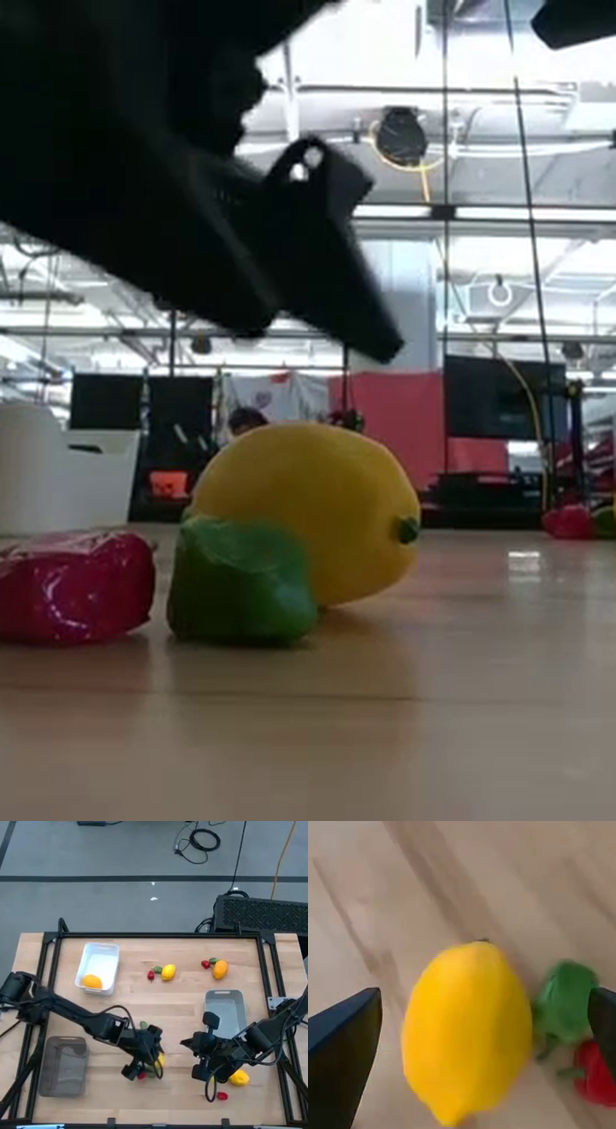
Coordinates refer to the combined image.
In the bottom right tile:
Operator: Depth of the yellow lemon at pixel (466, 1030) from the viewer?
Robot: 12 cm from the camera.
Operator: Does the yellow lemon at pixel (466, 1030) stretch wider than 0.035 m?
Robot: Yep
